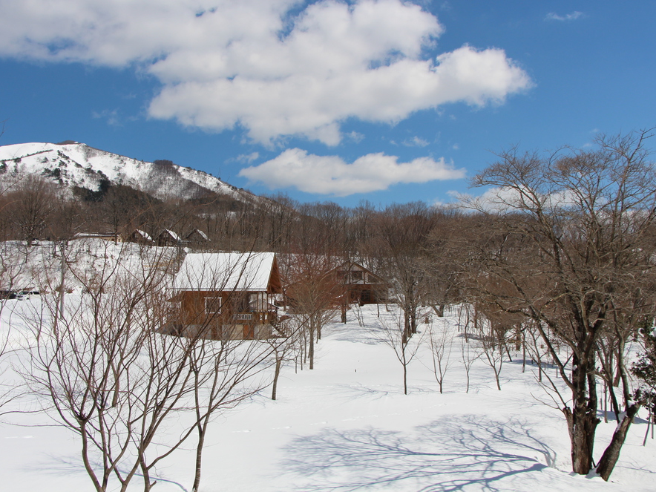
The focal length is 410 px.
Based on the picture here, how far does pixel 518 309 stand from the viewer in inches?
365

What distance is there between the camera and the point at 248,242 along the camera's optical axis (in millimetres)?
4985

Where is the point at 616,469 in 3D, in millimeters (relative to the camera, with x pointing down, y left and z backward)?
(5165, -6657, -9651)

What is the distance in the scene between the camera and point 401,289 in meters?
30.5

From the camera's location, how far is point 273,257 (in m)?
24.8

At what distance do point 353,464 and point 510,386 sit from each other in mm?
12859

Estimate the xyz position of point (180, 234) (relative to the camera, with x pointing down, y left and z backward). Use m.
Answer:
(-0.13, 1.76, -4.86)

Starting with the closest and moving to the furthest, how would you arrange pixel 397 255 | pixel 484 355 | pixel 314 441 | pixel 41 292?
pixel 41 292, pixel 314 441, pixel 484 355, pixel 397 255

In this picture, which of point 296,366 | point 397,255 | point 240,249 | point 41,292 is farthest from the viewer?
point 397,255

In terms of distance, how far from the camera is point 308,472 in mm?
9006

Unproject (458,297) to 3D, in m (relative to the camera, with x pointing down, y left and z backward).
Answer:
(1.22, -3.10, -9.85)

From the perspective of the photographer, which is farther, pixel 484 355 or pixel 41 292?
pixel 484 355

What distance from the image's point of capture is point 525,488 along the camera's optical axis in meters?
7.91

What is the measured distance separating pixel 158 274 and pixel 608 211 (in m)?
8.56

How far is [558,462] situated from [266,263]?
1687cm

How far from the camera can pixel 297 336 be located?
261 inches

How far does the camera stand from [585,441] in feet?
29.4

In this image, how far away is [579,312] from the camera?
351 inches

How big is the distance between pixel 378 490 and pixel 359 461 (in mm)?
2033

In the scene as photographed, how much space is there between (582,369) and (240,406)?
10790 millimetres

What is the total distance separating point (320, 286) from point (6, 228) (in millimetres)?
17276

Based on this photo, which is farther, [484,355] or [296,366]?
[484,355]

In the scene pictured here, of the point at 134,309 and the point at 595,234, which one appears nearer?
the point at 134,309
